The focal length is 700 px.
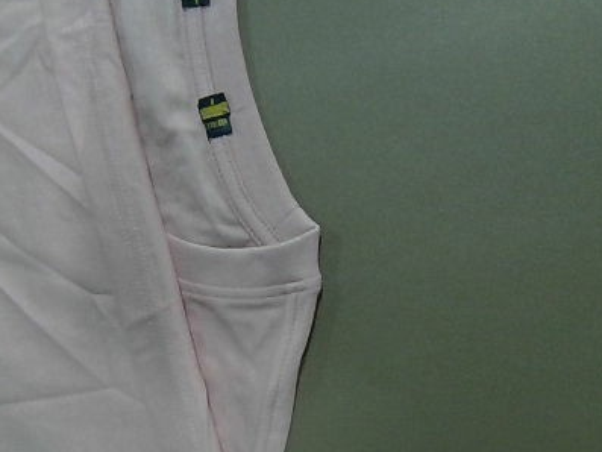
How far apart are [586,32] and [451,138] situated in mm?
60

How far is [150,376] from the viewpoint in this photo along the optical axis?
0.291m

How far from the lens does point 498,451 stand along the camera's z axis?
0.258 m

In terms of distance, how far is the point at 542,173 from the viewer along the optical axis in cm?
26.1

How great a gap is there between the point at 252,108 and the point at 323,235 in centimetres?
6.0

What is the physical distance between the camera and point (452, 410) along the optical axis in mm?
263

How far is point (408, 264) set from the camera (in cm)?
27.1

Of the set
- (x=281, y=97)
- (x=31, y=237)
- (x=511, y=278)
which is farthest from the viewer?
(x=31, y=237)

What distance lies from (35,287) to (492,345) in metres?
0.196

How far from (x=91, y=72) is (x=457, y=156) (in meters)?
0.159

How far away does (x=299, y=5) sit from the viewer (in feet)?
0.945

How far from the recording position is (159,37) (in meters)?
0.300

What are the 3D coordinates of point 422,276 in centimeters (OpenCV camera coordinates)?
(4.6, 2.0, 26.9)

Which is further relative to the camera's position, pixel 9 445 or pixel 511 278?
pixel 9 445

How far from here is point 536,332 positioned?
0.846 ft

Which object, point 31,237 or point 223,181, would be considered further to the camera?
point 31,237

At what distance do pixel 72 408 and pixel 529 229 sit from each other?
0.670ft

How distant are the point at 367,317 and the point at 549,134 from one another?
0.313 ft

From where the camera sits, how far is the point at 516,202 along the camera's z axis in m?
0.263

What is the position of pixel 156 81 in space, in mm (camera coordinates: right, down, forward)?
(-61, -61, 300)

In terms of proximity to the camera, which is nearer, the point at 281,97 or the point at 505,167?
the point at 505,167

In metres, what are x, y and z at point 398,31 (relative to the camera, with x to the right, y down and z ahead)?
(0.037, -0.075, 0.278)

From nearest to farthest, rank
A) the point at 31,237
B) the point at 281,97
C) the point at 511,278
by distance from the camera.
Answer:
the point at 511,278, the point at 281,97, the point at 31,237
